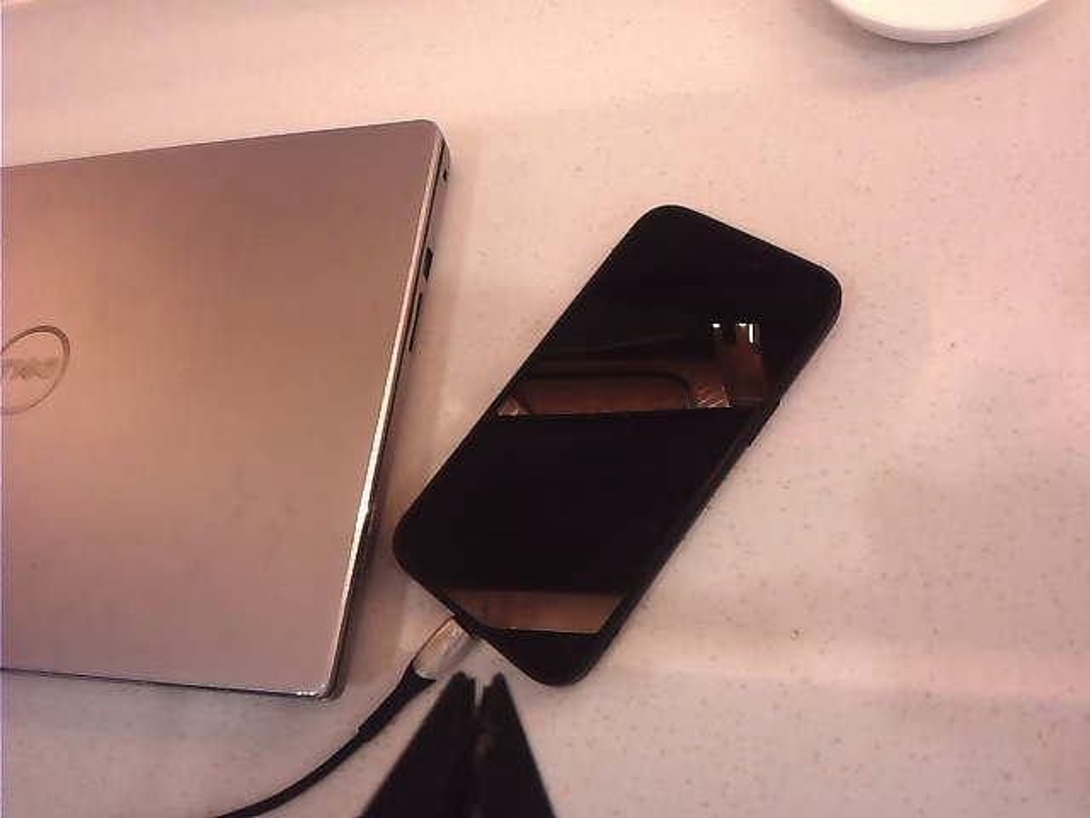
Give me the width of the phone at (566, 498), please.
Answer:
3.2 in.
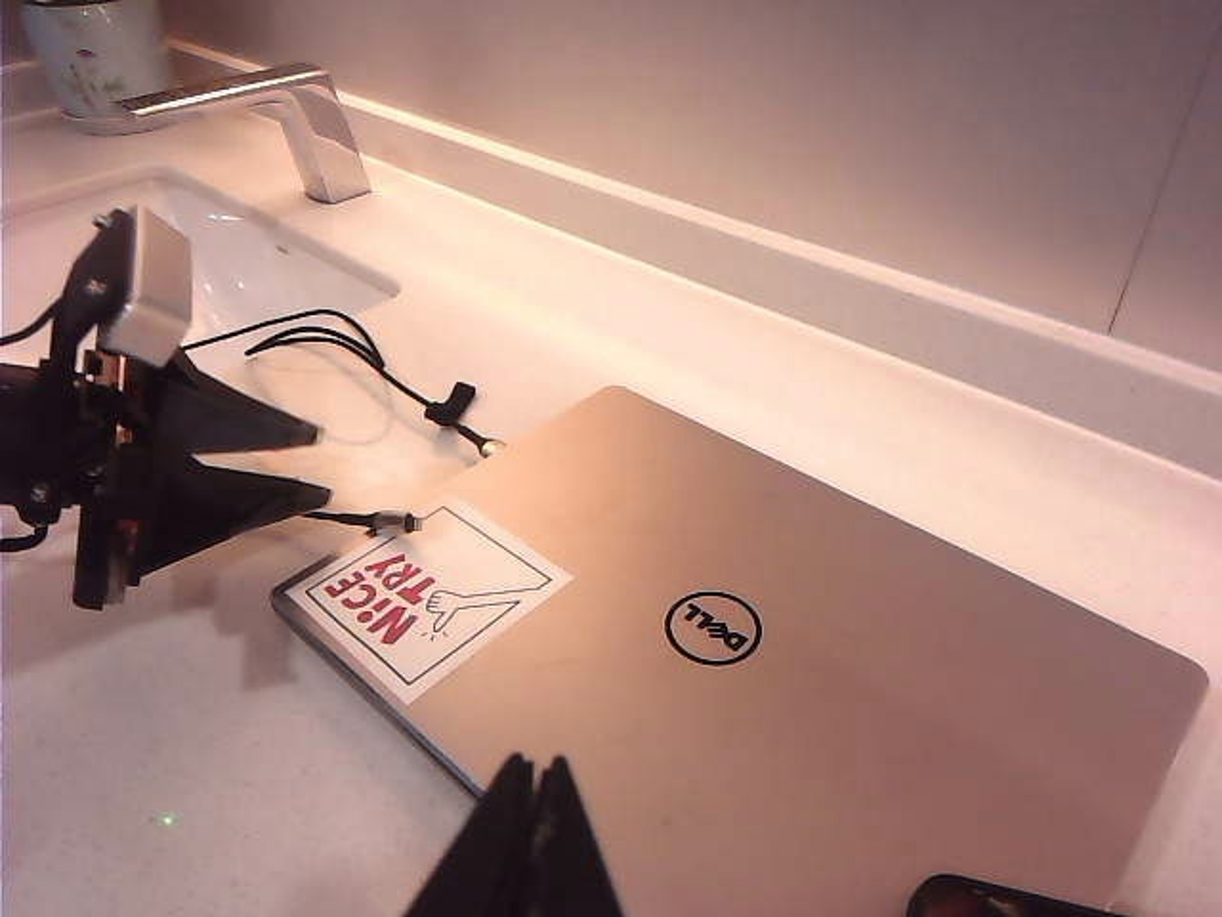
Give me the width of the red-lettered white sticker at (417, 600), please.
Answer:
3.5 in.
